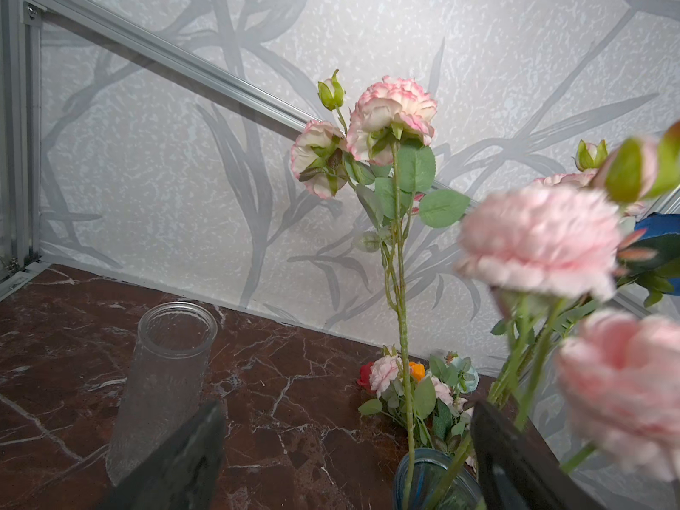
[request] Compute the depth of the spot at (97, 243) in camera coordinates.
[reply] Looks like 0.562 m.
[request] Depth to the spot at (364, 279), please.
[reply] 0.672 m or so.
[request] does the spot at (197, 489) sit closer to the lens than the spot at (93, 115) does
[reply] Yes
